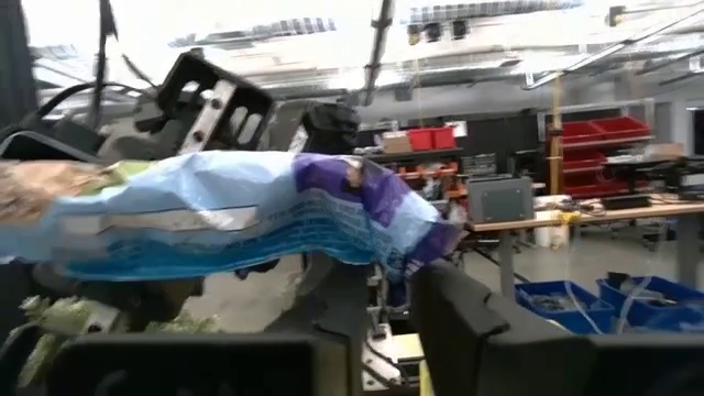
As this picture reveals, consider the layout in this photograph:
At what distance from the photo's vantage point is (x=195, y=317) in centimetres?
39.3

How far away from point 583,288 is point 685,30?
12.957 ft

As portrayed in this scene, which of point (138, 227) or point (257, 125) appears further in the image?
point (257, 125)

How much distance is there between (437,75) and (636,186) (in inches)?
95.18

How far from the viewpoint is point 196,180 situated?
0.340 feet

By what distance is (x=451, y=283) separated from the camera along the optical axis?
7.9 cm

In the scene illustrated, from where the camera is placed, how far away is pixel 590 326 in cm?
210.2

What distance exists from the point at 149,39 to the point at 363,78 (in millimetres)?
2332

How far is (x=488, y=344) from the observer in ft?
0.187

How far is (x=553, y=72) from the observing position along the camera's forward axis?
4.387m

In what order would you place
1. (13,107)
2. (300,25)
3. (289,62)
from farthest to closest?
(289,62) → (300,25) → (13,107)

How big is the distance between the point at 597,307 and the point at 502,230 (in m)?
0.859

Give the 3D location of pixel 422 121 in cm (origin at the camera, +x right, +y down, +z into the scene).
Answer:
(88.4, -99.0, 452.8)

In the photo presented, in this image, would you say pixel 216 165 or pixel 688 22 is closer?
pixel 216 165

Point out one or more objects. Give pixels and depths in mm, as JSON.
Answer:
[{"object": "wrapper", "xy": [254, 215], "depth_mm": 103}]

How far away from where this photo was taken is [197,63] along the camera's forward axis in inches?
7.70

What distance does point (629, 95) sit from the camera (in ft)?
14.225

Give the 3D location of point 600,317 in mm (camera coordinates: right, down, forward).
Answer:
(1506, 722, 2147)
